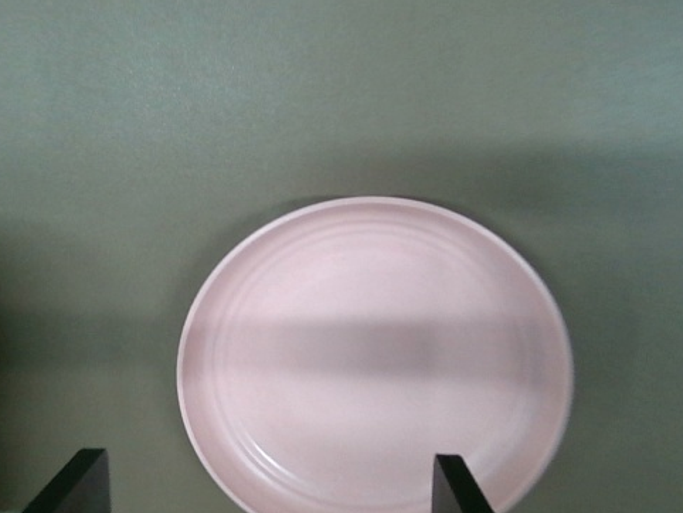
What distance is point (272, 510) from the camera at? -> Approx. 30.1 centimetres
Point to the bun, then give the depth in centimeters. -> The camera can't see the bun from here.
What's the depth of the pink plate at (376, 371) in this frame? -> Approx. 29.9 centimetres
